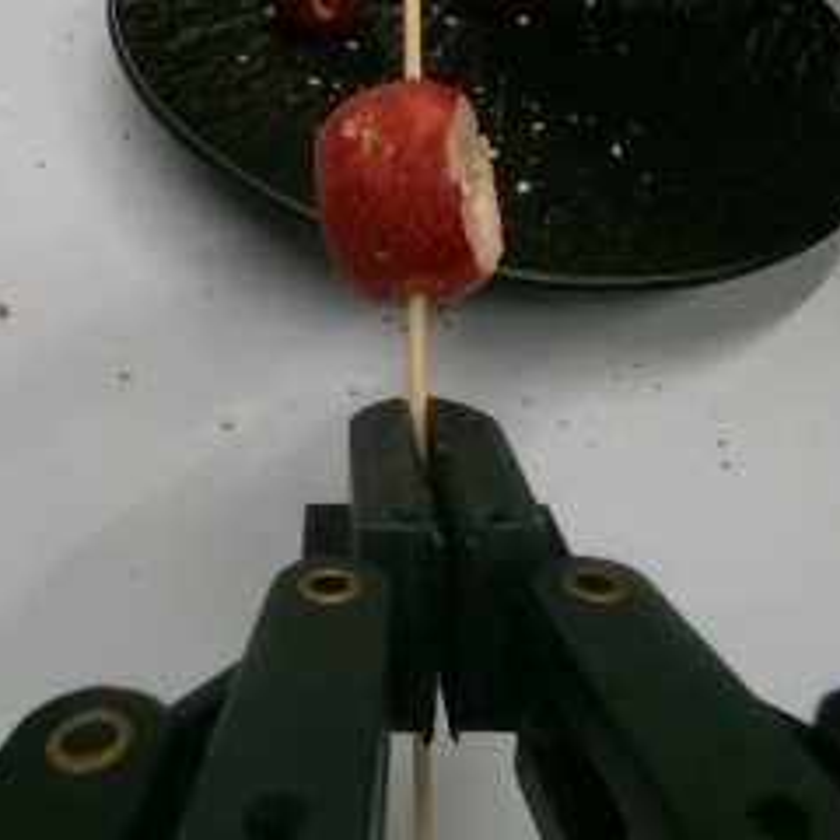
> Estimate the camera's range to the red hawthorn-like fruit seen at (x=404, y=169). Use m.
~0.08 m
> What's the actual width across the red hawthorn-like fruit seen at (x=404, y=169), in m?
~0.02 m
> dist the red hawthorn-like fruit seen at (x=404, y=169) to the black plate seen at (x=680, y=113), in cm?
~16 cm
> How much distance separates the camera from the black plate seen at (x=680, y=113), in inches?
~8 in
